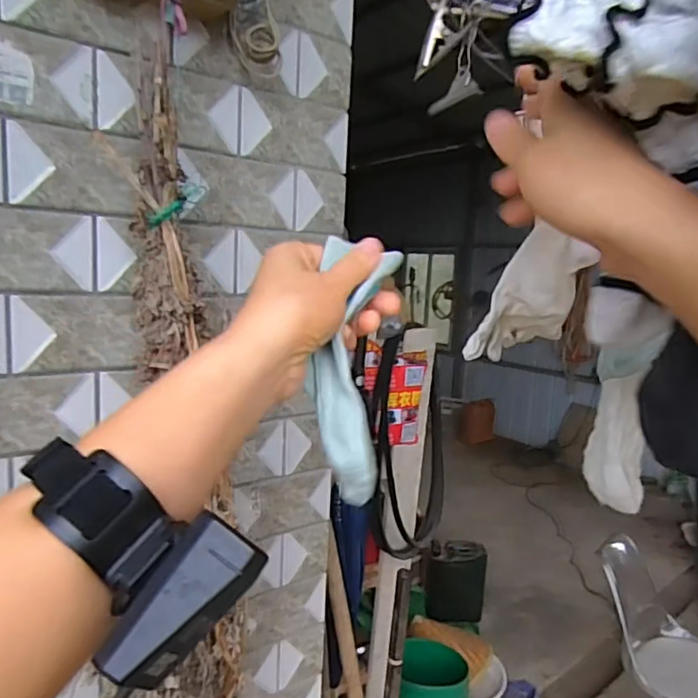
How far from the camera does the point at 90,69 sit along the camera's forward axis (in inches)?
28.00

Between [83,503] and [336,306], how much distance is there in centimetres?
16.4

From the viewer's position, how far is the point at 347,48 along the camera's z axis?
0.920 metres

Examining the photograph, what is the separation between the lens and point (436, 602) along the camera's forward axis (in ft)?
8.734

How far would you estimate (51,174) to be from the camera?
0.702 m

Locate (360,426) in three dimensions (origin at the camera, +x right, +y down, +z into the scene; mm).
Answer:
(7, 44, 320)

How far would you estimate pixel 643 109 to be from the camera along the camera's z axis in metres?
0.246

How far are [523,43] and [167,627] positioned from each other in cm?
27.8

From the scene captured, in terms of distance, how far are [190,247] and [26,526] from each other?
0.645 metres

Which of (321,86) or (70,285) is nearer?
(70,285)

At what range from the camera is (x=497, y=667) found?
2.067 meters

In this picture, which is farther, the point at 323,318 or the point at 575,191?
the point at 323,318

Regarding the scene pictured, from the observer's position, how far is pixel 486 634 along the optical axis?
254.2cm

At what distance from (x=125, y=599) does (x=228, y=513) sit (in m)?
0.546

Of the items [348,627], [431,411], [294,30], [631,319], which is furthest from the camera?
[431,411]

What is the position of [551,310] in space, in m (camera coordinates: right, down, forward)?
(0.141, -0.027, 0.396)

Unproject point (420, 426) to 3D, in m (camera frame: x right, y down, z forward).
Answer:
(0.182, 0.198, 1.439)

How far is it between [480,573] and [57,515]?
265.3 cm

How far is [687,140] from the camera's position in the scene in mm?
255

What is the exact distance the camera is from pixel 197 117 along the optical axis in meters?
0.796

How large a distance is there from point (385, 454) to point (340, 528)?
0.193m

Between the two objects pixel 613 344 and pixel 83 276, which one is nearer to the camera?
pixel 613 344

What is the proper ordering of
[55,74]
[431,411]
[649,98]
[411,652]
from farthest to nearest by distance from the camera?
[411,652], [431,411], [55,74], [649,98]
